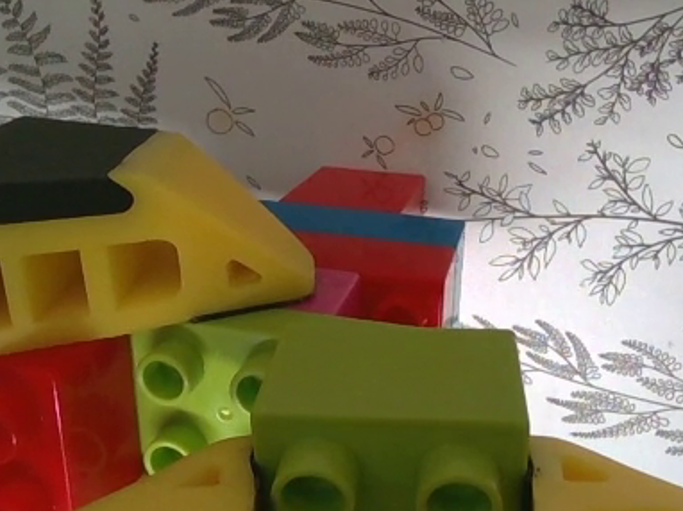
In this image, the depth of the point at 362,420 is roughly 80mm.
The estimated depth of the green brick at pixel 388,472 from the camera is 81mm.
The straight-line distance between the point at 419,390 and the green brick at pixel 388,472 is 10mm.
